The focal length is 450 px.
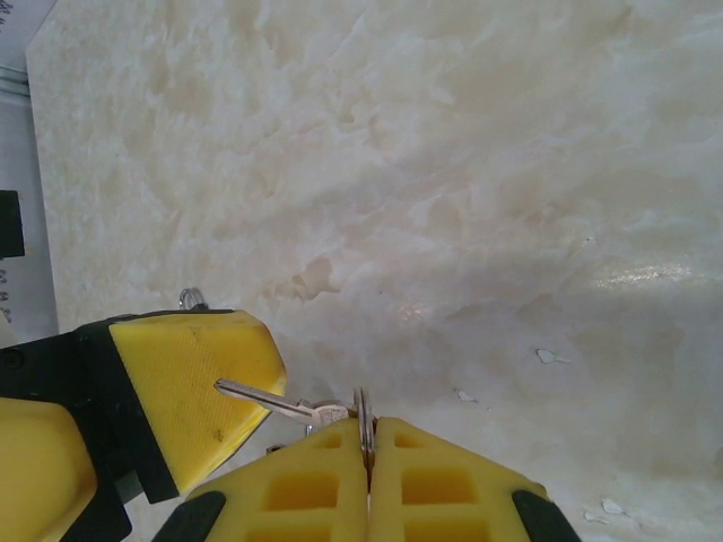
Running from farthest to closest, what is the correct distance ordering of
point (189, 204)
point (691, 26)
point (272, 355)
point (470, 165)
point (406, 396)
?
point (189, 204)
point (406, 396)
point (470, 165)
point (691, 26)
point (272, 355)

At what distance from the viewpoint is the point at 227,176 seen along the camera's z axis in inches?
14.41

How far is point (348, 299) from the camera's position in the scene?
29.4cm

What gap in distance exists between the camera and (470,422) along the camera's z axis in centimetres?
24.4

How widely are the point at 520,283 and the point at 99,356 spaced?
0.185 metres

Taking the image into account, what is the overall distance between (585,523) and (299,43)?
0.333 m

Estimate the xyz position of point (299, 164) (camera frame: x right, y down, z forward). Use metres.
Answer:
(-0.044, -0.079, 0.314)

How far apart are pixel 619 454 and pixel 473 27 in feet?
0.727

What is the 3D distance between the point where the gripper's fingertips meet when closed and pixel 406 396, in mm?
182

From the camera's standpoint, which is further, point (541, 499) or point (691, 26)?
point (691, 26)

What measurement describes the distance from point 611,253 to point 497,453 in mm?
118

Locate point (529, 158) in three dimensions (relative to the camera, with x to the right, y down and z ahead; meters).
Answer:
(0.082, -0.058, 0.218)

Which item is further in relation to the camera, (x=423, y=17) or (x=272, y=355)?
(x=423, y=17)

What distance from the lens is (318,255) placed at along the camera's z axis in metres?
0.308

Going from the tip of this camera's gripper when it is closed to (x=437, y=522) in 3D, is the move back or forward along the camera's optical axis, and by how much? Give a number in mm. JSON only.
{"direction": "back", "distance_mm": 35}

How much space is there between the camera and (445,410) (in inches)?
9.96

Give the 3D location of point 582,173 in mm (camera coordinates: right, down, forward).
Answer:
(101, -47, 203)

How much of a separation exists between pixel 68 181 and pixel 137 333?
1.851ft

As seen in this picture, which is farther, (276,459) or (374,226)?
(374,226)

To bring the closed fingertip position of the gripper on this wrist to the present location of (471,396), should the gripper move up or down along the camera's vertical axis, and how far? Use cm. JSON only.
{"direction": "down", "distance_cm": 3.1}

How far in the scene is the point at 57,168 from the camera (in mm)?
602

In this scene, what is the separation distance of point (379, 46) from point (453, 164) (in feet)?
0.299

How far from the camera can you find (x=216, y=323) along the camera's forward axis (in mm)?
130

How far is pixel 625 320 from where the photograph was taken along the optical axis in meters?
0.196

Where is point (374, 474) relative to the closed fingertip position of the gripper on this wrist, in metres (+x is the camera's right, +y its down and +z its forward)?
(0.001, -0.004, -0.024)

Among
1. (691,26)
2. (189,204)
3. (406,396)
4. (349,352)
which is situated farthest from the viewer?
(189,204)

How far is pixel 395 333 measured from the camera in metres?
0.271
